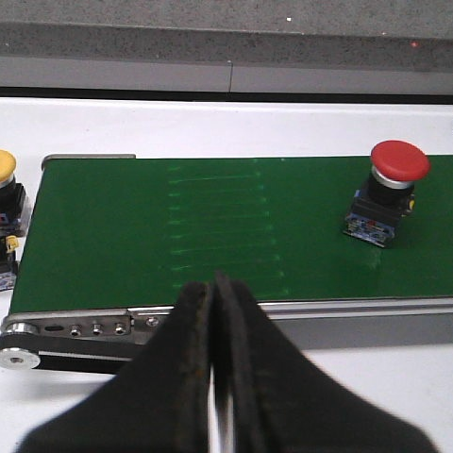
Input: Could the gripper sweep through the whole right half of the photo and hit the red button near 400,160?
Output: yes
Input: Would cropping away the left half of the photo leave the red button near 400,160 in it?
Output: yes
